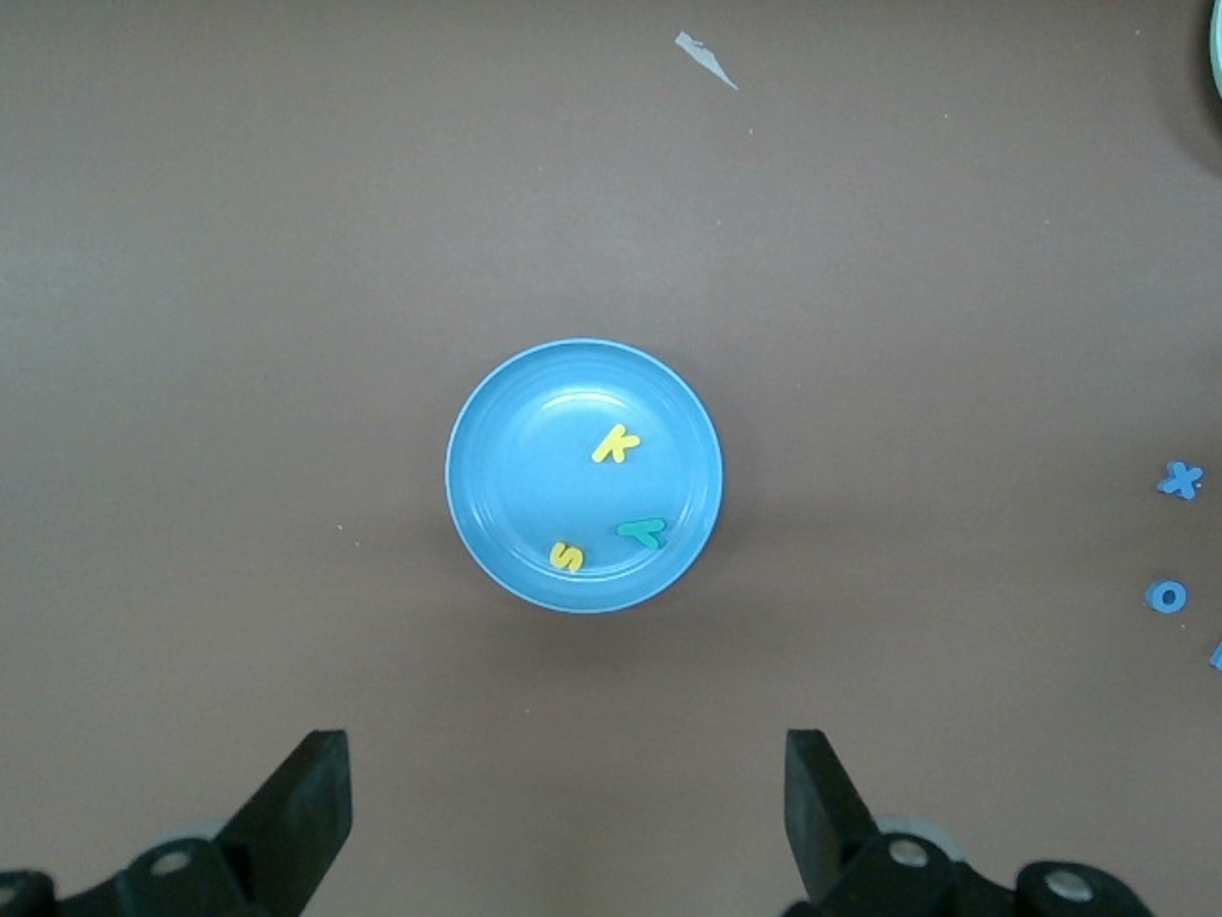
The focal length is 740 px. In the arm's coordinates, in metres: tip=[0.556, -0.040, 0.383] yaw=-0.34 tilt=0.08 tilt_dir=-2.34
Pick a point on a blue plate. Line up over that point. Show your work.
Blue plate: at (583, 459)
Going straight down, the gripper lands at: (621, 466)
Error right in the image ≈ -0.027 m
Error up in the image ≈ 0.005 m
Image right, in the arm's axes = (cos(yaw), sin(yaw)) = (cos(-0.34), sin(-0.34)) = (0.943, -0.333)
Image up, in the arm's axes = (-sin(yaw), cos(yaw)) = (0.333, 0.943)
Move = error right × image right + error up × image up = -0.027 × (0.943, -0.333) + 0.005 × (0.333, 0.943) = (-0.024, 0.014) m
Target = tip + move = (0.556, -0.040) + (-0.024, 0.014) = (0.532, -0.026) m
Distance to move = √((-0.024)² + 0.014²) = 0.028 m
Lined up to begin with (within 0.02 m)? 0.028 ≥ 0.02, so no
